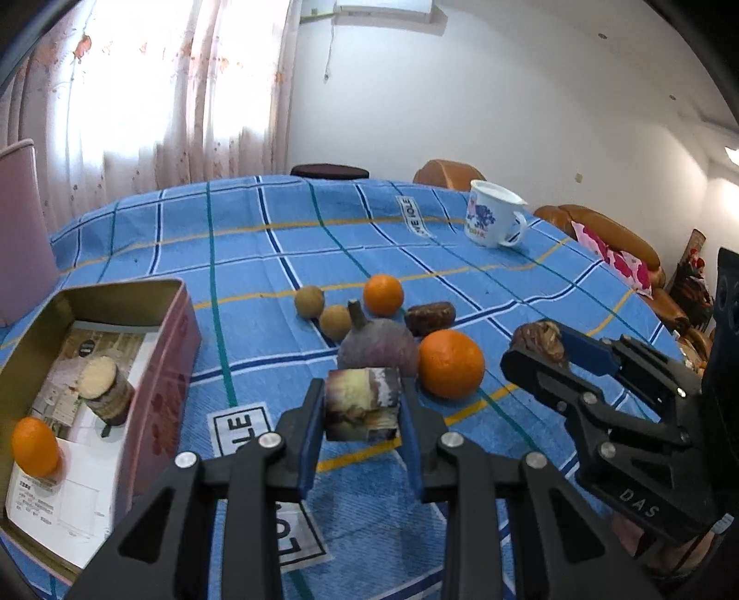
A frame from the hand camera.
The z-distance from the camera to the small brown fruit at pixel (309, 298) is 21.6 cm.
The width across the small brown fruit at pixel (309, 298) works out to 2.3 cm.
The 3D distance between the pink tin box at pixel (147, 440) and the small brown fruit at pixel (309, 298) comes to 15.4 cm.
